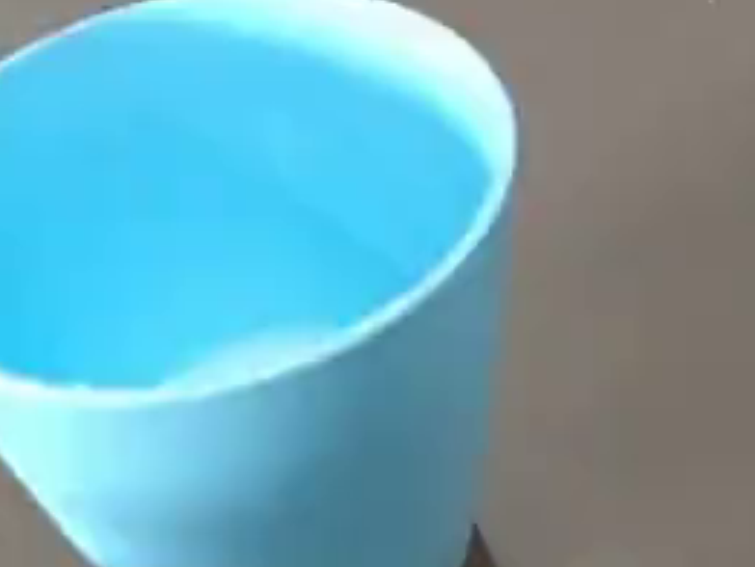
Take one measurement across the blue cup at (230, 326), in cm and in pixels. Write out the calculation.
Actual span ≈ 7.1 cm
Edges: (33, 491), (506, 96)
Span in the image = √((506 − 33)² + (491 − 96)²) = 616 px
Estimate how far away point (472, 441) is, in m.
0.147
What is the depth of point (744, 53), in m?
0.283
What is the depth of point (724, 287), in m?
0.224
